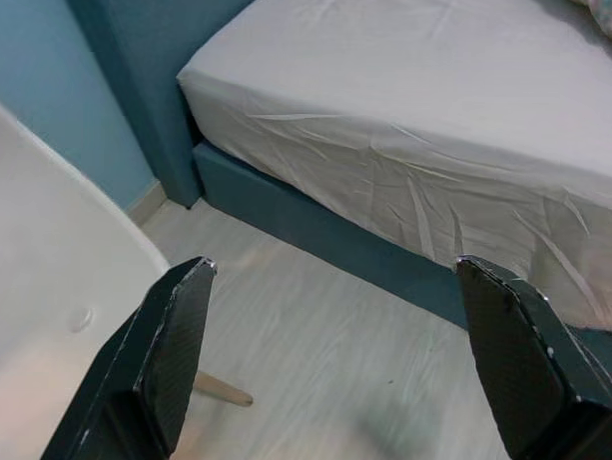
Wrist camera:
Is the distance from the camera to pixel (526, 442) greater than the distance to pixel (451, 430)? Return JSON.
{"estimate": false}
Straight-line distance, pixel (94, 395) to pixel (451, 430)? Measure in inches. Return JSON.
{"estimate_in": 31.3}
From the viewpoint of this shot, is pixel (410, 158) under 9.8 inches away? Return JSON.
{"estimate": false}
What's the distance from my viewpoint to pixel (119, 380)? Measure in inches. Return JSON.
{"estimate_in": 2.6}
